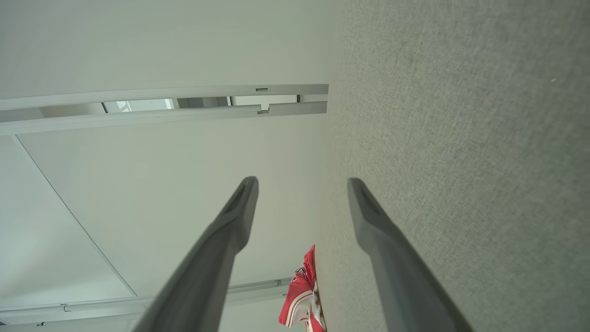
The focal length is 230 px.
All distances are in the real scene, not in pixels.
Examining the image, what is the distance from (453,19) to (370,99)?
0.347ft

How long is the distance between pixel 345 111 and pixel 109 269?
1282 millimetres

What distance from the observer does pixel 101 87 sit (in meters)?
0.641

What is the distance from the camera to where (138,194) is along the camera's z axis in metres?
0.843

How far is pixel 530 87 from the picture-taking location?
0.094 meters

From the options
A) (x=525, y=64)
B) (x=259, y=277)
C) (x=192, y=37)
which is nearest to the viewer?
(x=525, y=64)

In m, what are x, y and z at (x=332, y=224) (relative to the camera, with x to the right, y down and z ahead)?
(0.067, 0.106, 0.406)

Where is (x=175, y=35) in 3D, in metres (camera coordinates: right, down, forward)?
(-0.314, -0.343, 0.590)

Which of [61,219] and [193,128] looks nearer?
[193,128]

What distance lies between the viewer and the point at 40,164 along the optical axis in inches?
28.38

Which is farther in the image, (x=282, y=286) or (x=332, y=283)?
(x=282, y=286)

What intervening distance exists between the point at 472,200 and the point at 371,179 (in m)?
0.113

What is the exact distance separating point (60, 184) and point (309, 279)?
923 millimetres

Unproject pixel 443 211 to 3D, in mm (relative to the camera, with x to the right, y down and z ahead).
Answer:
(100, 32, 151)

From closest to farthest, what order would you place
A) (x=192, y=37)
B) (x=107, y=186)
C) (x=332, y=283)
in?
1. (x=332, y=283)
2. (x=192, y=37)
3. (x=107, y=186)

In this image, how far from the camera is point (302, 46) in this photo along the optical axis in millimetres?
636

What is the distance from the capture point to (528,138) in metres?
0.097

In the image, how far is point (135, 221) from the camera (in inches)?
35.83

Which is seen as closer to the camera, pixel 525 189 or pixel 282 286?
pixel 525 189

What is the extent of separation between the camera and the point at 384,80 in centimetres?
20.3

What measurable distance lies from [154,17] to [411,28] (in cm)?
66.0

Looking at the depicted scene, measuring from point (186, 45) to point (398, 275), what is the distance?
28.40 inches

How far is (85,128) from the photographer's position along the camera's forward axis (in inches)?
27.12
